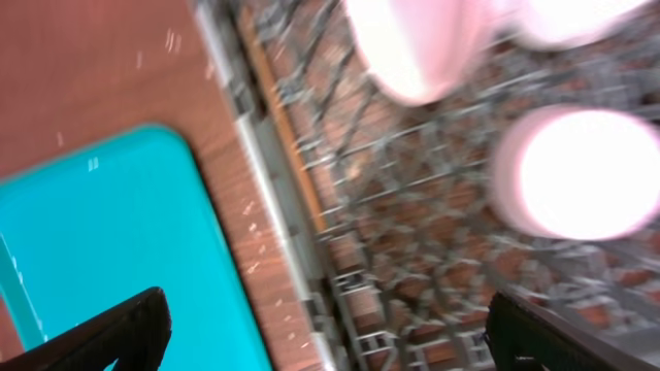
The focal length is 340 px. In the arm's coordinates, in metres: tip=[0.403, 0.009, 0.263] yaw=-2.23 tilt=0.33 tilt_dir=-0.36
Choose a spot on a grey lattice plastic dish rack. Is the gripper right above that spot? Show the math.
Grey lattice plastic dish rack: at (402, 251)
Where the gripper would land: (352, 190)
Gap right in the picture ~ 0.053 m
Gap up in the picture ~ -0.064 m
Picture right, in the arm's axes = (cos(yaw), sin(yaw)) = (cos(-2.23), sin(-2.23)) = (-0.612, -0.790)
Picture up, in the arm's axes = (-sin(yaw), cos(yaw)) = (0.790, -0.612)
Move = gap right * picture right + gap up * picture up = 0.053 * (-0.612, -0.790) + (-0.064) * (0.790, -0.612) = (-0.083, -0.003) m
New position = tip + move = (0.403, 0.009) + (-0.083, -0.003) = (0.320, 0.006) m
Distance to move = sqrt((-0.083)**2 + (-0.003)**2) = 0.083 m
Lined up (within 0.02 m)? 0.083 >= 0.02, so no
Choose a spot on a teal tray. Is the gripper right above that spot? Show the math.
Teal tray: at (110, 231)
Where the gripper would land: (352, 190)
Gap right in the picture ~ -0.292 m
Gap up in the picture ~ -0.059 m
Picture right, in the arm's axes = (cos(yaw), sin(yaw)) = (cos(-2.23), sin(-2.23)) = (-0.612, -0.790)
Picture up, in the arm's axes = (-sin(yaw), cos(yaw)) = (0.790, -0.612)
Move = gap right * picture right + gap up * picture up = -0.292 * (-0.612, -0.790) + (-0.059) * (0.790, -0.612) = (0.132, 0.267) m
New position = tip + move = (0.403, 0.009) + (0.132, 0.267) = (0.535, 0.276) m
Distance to move = sqrt(0.132**2 + 0.267**2) = 0.298 m
Lined up (within 0.02 m)? 0.298 >= 0.02, so no
